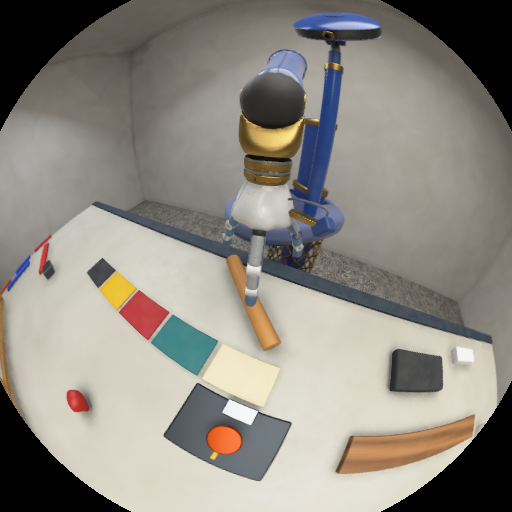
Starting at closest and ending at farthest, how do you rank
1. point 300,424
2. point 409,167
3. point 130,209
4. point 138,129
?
point 300,424, point 409,167, point 138,129, point 130,209

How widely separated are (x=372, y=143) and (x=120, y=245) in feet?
6.166

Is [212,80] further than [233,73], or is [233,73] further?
[212,80]

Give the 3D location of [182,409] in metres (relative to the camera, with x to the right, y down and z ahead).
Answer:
(-0.136, 0.284, 0.206)

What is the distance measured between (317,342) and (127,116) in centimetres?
359.6

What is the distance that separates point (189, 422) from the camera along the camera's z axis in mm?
188

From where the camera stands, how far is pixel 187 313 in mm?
367

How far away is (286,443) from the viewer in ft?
0.558

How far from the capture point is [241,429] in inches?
7.52

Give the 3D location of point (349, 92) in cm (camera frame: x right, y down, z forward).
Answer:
(78.6, -137.5, 81.0)

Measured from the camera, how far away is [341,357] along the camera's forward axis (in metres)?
0.301

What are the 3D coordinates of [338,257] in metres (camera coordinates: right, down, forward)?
(0.957, 0.017, 1.835)

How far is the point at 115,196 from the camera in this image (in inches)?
83.64

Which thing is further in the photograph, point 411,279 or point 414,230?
point 411,279

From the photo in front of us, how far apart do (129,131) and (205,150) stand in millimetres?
1750

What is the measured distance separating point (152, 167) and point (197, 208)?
1136 mm

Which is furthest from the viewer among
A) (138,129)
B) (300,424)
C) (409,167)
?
(138,129)

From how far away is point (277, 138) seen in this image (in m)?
0.151

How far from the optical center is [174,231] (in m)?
0.584

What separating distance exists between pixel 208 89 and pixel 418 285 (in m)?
3.492

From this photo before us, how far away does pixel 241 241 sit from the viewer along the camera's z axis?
76.26 inches

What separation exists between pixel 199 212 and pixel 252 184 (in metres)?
2.422

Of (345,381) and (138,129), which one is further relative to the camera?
(138,129)
